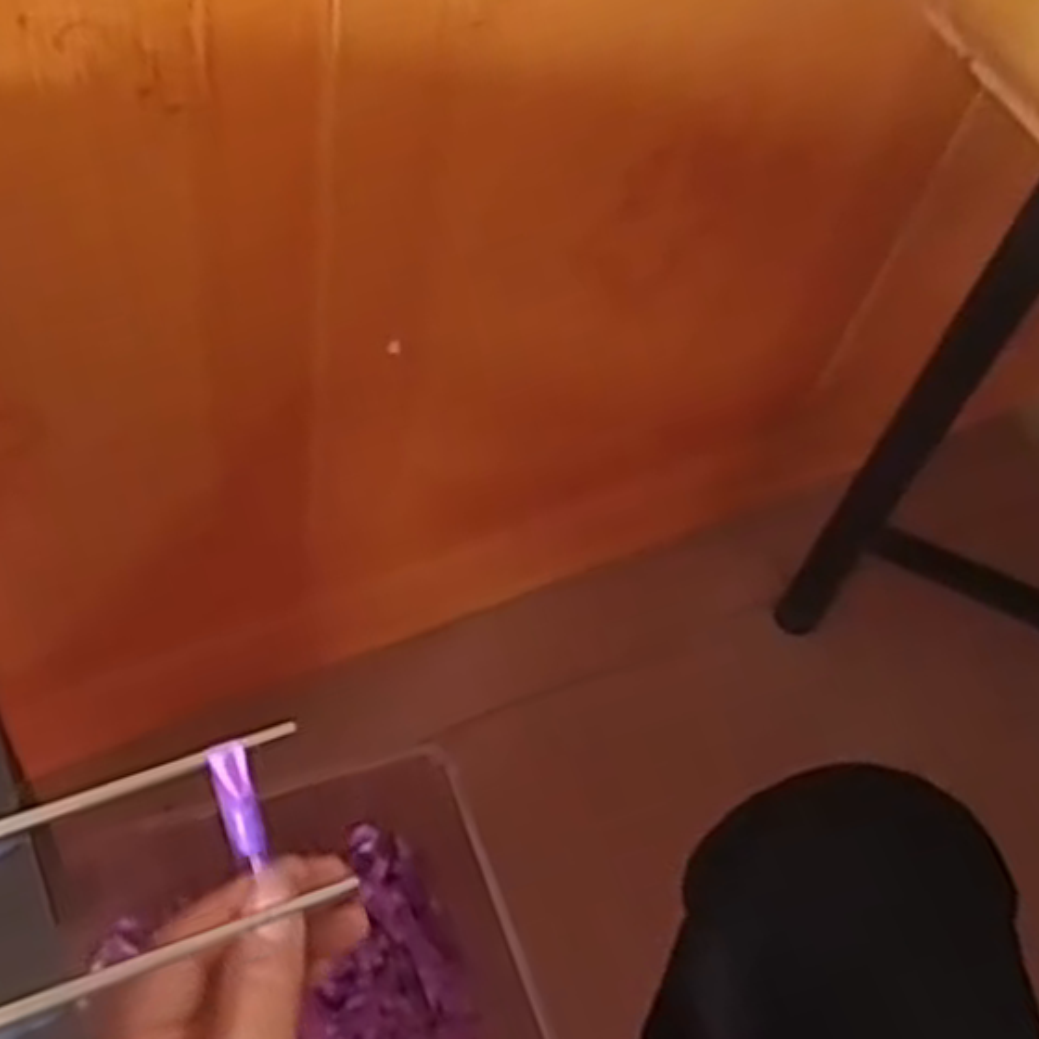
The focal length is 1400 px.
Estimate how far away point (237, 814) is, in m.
0.39
